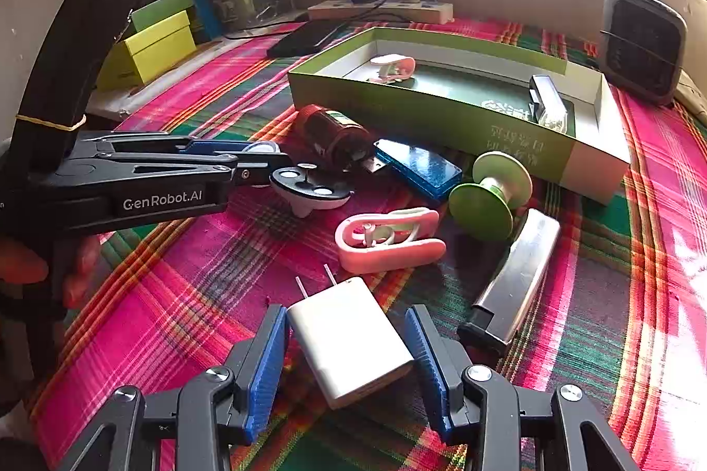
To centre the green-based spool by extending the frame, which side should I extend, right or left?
Right
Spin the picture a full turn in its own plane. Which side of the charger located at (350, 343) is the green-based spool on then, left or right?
Right
